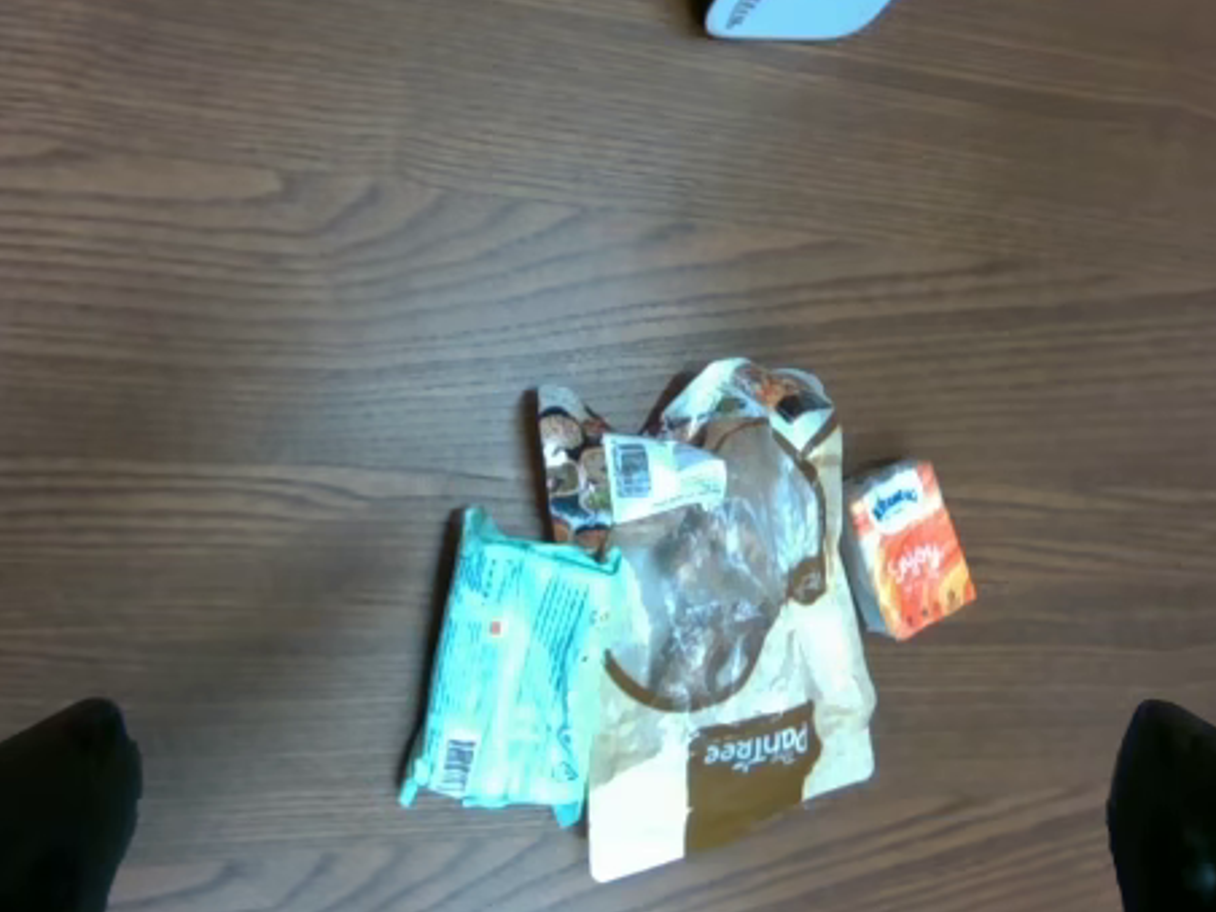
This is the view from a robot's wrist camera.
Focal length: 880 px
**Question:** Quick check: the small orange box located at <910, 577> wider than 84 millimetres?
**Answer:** No.

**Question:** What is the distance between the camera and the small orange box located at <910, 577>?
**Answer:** About 0.414 metres from the camera.

